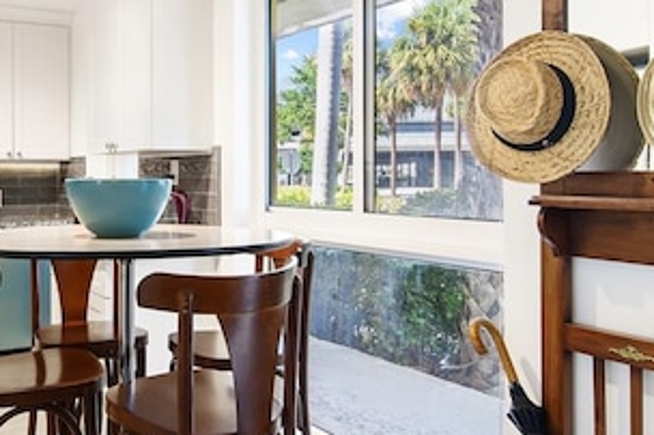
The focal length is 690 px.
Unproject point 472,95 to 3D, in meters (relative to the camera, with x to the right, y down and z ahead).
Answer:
(0.30, -0.27, 1.59)

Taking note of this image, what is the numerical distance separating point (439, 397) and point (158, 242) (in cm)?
133

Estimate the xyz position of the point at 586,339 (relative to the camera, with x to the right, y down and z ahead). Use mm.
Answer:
(541, 261, 1648)

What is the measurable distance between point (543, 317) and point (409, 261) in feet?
2.85

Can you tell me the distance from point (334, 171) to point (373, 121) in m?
0.30

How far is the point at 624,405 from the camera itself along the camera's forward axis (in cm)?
164

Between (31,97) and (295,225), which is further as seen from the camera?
(31,97)

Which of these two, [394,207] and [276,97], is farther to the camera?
[276,97]

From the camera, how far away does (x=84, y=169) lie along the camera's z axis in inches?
184

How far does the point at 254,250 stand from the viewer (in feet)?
5.28

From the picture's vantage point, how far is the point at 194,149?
3.37 meters

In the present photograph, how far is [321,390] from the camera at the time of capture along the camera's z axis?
3070 millimetres

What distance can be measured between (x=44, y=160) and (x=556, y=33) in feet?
13.7

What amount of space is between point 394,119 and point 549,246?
1.05 meters

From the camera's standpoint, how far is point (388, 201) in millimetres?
2655

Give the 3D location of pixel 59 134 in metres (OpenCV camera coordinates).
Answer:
(-1.99, -0.62, 4.84)

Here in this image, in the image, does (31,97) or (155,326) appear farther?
(31,97)

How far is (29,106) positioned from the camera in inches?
185

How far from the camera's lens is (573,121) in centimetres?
147

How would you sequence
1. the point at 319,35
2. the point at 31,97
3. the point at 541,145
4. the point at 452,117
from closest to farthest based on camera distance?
the point at 541,145 → the point at 452,117 → the point at 319,35 → the point at 31,97

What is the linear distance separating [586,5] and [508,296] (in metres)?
0.71

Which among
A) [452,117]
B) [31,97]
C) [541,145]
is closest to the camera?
[541,145]

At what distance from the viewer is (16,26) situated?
15.1 feet
